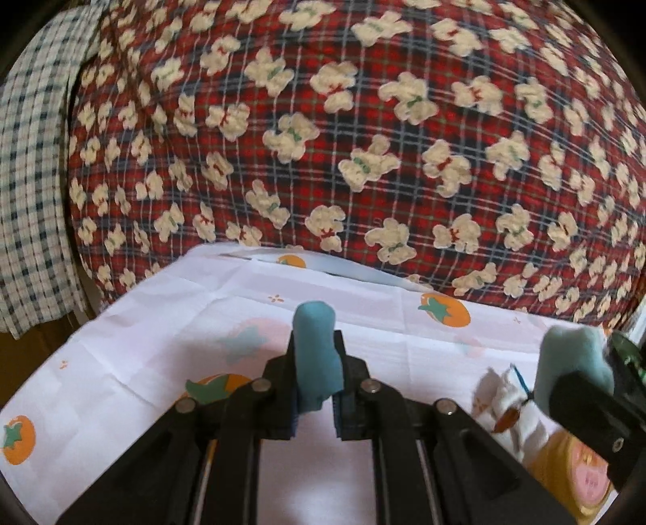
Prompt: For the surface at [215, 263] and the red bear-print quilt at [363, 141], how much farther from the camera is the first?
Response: 9.8 centimeters

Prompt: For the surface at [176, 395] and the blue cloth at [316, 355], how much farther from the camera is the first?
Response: 8.5 centimeters

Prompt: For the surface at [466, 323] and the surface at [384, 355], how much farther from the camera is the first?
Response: 6.5 centimeters

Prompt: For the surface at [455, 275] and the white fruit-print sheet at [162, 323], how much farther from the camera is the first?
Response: 10.7 centimeters

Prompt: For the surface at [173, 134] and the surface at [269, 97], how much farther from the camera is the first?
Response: 6.1 centimeters

